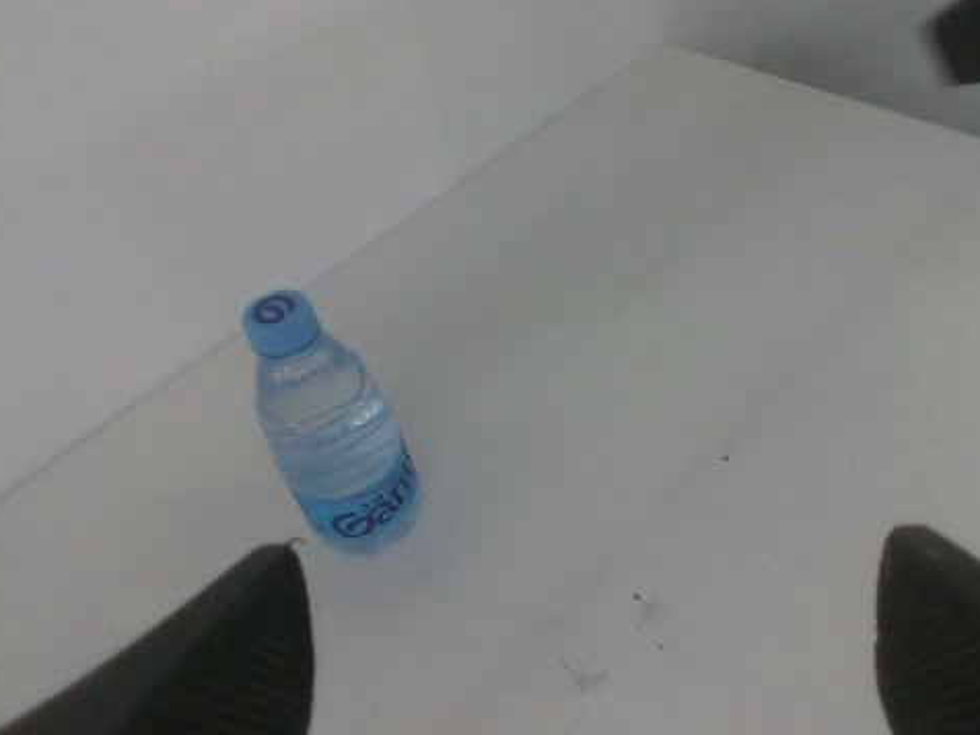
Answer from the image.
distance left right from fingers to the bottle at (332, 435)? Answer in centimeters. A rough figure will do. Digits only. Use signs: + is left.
+11
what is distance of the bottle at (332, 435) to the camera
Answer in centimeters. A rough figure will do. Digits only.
44
